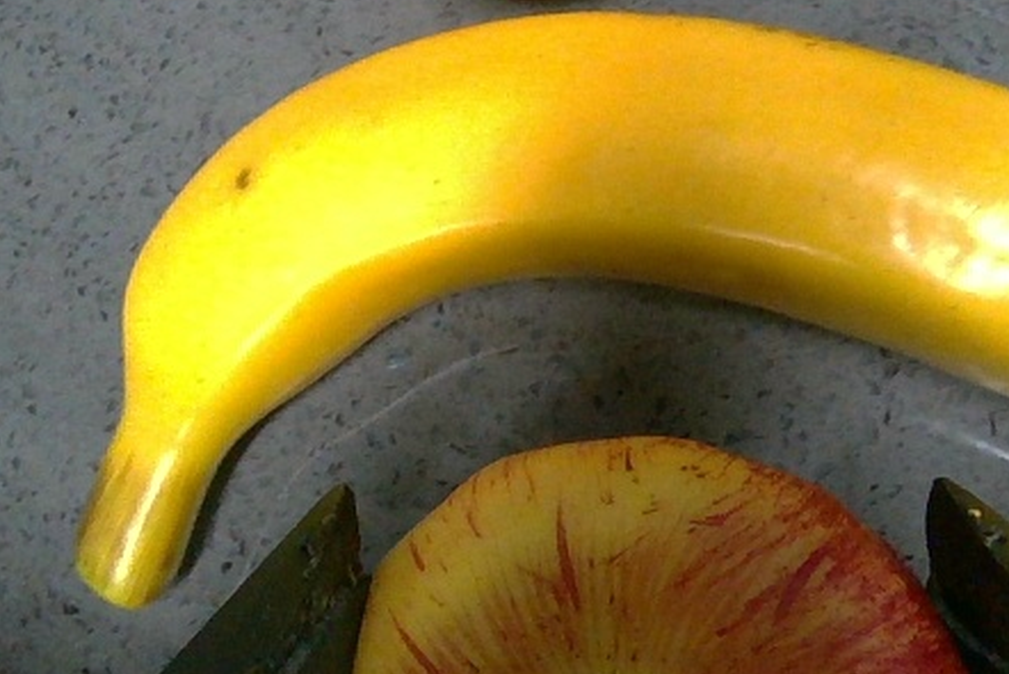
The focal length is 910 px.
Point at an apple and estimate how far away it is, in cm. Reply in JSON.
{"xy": [638, 636], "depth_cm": 7.6}
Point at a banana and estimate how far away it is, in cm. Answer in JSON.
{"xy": [946, 218], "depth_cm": 11.6}
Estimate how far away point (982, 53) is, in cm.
15.7
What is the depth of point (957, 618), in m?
0.083
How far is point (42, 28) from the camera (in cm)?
20.2
